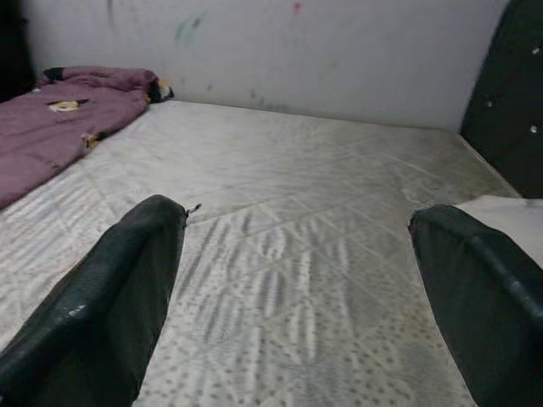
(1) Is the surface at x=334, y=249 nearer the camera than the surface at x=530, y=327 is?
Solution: No
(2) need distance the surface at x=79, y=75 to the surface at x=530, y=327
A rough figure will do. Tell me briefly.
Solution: Just about 164 centimeters.
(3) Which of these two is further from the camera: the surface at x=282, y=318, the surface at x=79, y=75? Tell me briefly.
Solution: My answer is the surface at x=79, y=75.
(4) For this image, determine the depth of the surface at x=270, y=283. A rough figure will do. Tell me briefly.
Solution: The depth is 59 centimeters.
